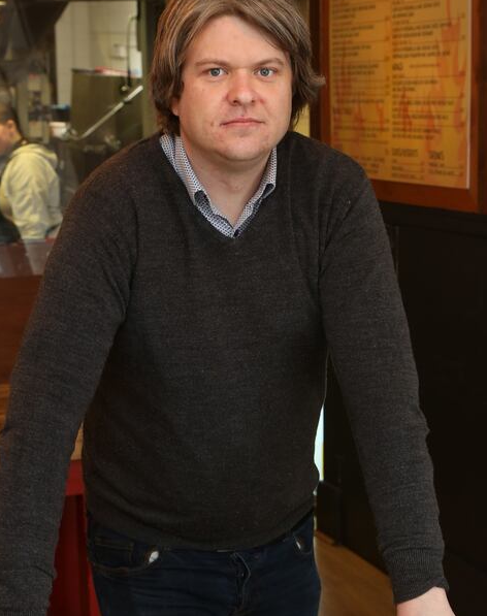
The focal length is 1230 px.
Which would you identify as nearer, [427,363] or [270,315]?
[270,315]

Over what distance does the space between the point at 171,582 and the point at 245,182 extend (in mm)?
632

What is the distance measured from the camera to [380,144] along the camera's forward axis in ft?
14.1

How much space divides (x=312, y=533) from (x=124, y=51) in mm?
3366

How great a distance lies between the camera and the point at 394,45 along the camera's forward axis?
414 centimetres

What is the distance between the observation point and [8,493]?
5.46ft

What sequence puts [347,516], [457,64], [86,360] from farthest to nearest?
[347,516]
[457,64]
[86,360]

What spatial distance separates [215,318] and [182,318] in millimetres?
49

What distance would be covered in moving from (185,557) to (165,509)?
0.29ft

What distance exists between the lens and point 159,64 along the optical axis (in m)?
1.85

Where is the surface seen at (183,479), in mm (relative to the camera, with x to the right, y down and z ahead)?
(-92, 260, 1868)

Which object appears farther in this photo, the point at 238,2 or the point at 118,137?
the point at 118,137

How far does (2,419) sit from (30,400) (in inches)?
62.5

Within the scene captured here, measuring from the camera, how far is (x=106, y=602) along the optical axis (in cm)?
199

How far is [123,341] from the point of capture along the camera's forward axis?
6.01 feet

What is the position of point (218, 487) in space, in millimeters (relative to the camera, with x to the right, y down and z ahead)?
(-39, 273, 1876)

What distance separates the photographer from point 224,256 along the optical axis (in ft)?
6.02

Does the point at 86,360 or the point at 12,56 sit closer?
the point at 86,360

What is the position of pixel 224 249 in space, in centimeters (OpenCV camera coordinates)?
(-3, -9, 184)

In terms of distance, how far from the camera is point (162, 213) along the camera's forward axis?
5.97ft

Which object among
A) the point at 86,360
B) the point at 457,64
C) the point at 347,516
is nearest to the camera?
the point at 86,360

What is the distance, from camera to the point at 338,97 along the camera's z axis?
4569 mm

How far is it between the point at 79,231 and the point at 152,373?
23 cm
